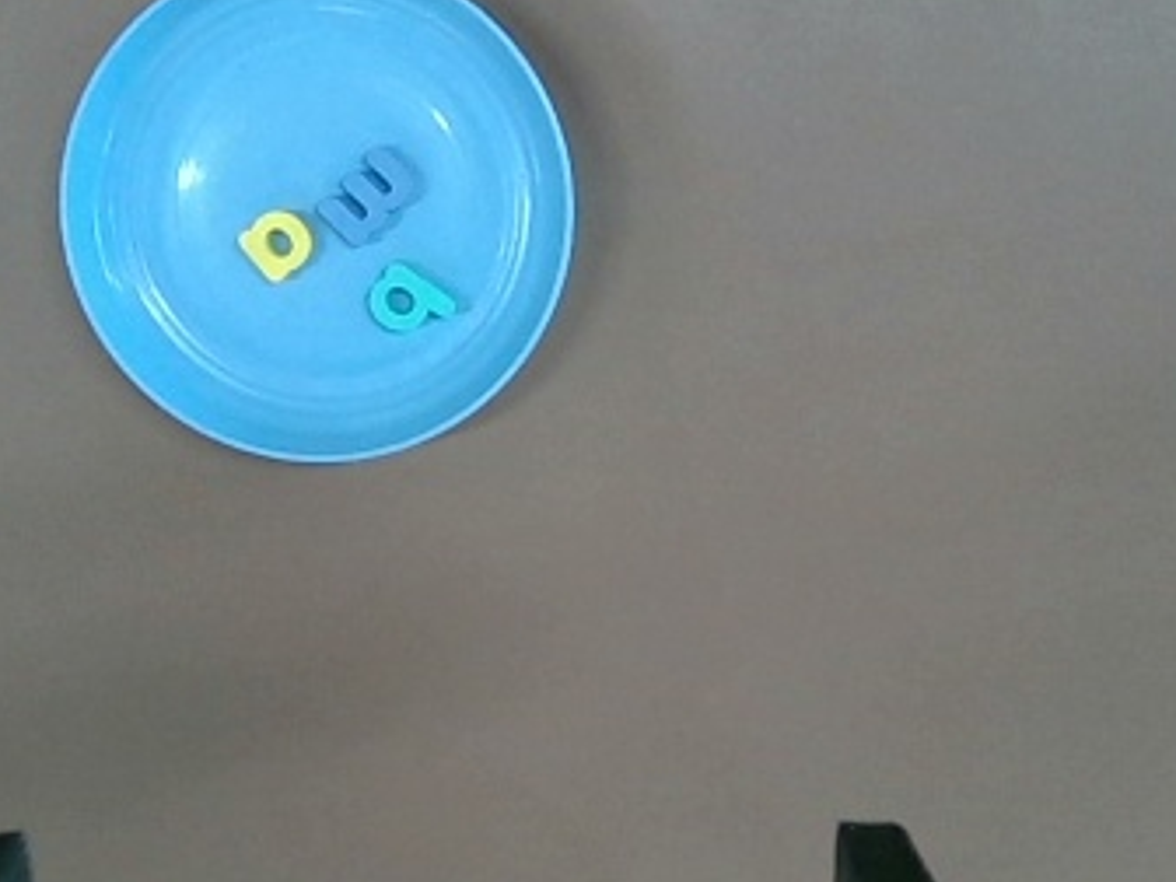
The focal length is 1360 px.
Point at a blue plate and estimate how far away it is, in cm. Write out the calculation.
Position in the image: (316, 159)
Edge pixels: (61, 204), (572, 204)
Size in pixels = 572 - 61 = 511 px
Physical size ≈ 19.7 cm
Distance = focal length * physical size / size in pixels = 1360 * 19.7 / 511 = 52.4 cm
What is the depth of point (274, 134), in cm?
53.6
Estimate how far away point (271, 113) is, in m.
0.535
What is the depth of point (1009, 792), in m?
0.584
